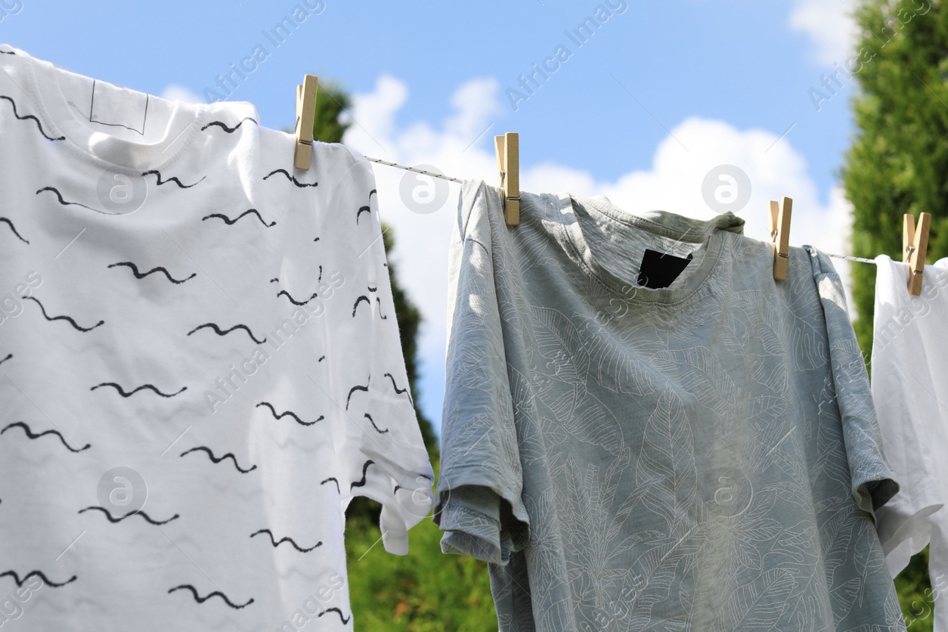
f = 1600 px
the t-shirt sleeve seen at column 370, row 359 depth (from camera): 39.8 inches
the wooden clothespin seen at column 304, row 121 depth from viewpoint: 40.3 inches
estimated depth of the surface at column 31, row 385: 35.1 inches
viewer distance to the surface at column 134, row 531: 35.4 inches
distance from camera to the surface at column 147, row 630: 35.0 inches
the t-shirt sleeve seen at column 370, row 359 to the wooden clothespin seen at column 304, row 121 dist: 6.2 inches
3D distance between the surface at column 31, row 385 and the surface at column 147, row 630: 5.9 inches
